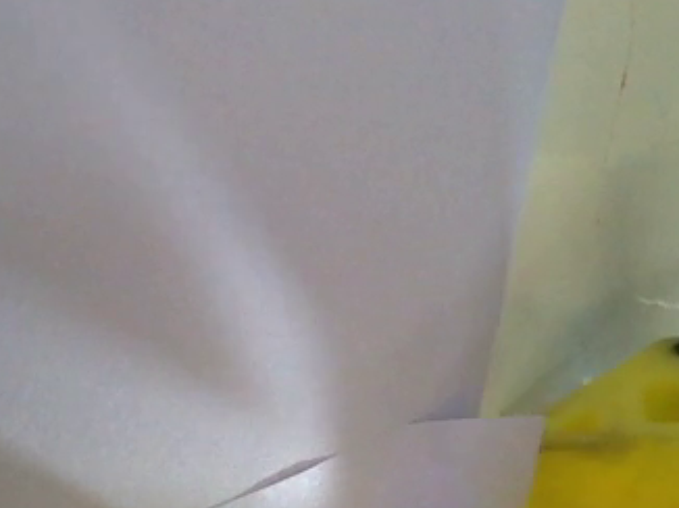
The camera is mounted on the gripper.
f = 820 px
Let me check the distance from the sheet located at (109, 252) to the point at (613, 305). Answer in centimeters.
12.7 centimeters.
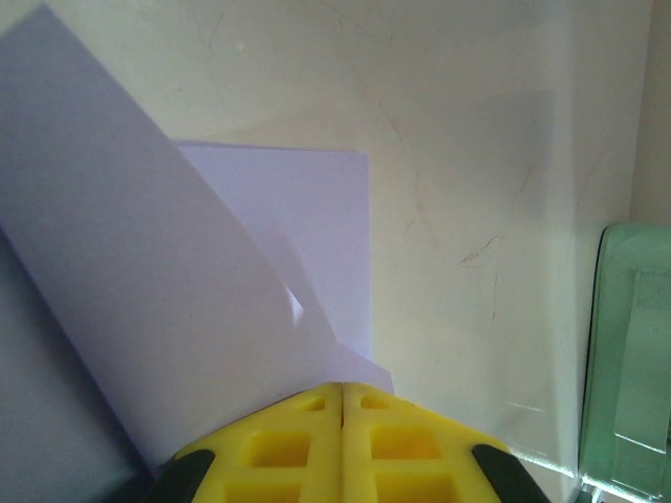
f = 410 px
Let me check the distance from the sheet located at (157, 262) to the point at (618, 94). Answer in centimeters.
44.8 centimeters.
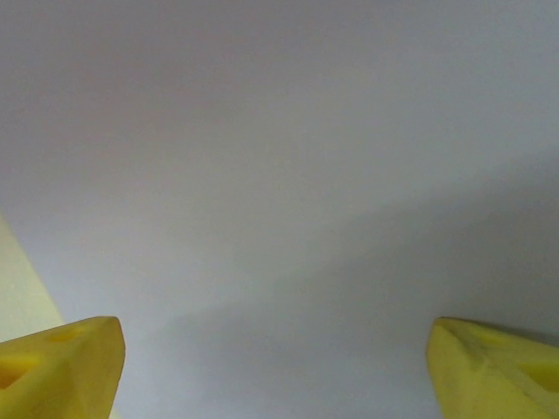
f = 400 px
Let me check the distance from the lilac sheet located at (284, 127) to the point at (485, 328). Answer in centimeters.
6.2 centimeters.
